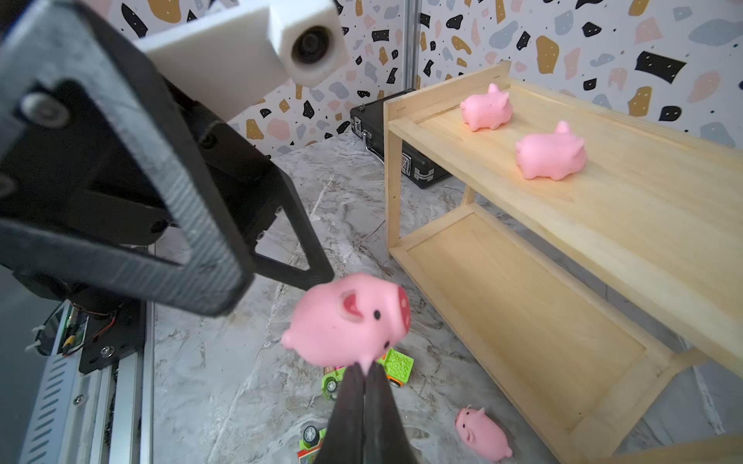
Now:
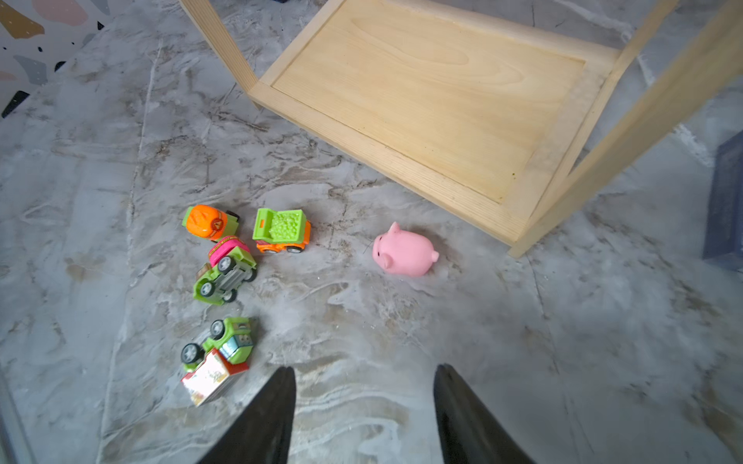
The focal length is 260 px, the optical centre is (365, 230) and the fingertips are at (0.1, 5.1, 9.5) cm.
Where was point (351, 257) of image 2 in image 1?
[435, 413]
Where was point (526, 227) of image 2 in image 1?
out of view
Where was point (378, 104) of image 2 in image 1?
[481, 303]
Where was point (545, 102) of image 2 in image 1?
[610, 365]
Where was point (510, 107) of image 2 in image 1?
[582, 356]
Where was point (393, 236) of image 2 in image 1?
[479, 417]
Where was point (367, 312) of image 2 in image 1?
out of view
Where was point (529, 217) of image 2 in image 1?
[590, 458]
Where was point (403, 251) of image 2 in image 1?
[485, 435]
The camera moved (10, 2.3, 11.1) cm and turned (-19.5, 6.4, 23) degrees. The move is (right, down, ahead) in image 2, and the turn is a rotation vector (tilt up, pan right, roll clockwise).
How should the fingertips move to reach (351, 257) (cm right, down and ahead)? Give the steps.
Same point in image 1: (435, 413)
Lens distortion: small
Corrected for the turn = (435, 413) rotated by (19.5, -6.4, -23) degrees = (437, 273)
Parallax in x = 437 - 351 = 86 px
Pixels from centre = 437 - 365 = 72 px
Depth = (focal length * move right - pixels from centre * move ahead) / parallax = (260 * 10 - 72 * 11.1) / 86 = (2600 - 799.2) / 86 = 1800.8 / 86 = 20.9 cm
Right of the camera ~ -1.1 cm
Down from the camera ~ 2.0 cm
From the fingertips = (right, down, depth) - fingertips = (-1.1, 2.0, 20.9) - (0.1, 5.1, 9.5) = (-1.2, -3.1, 11.4) cm
Is that point where the fingertips would close? no
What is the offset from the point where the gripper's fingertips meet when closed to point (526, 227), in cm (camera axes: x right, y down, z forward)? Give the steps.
Same point in image 1: out of view, so can't triangulate
Depth by eye ~ 16.5 cm
Right of the camera = (x - centre x) * depth / focal length = (526 - 365) * 16.5 / 260 = 10.2 cm
Down from the camera = (y - centre y) * depth / focal length = (227 - 230) * 16.5 / 260 = -0.2 cm
From the fingertips = (right, down, depth) - fingertips = (10.2, -0.2, 16.5) - (0.1, 5.1, 9.5) = (10.1, -5.3, 7.0) cm
Is that point where the fingertips would close? no
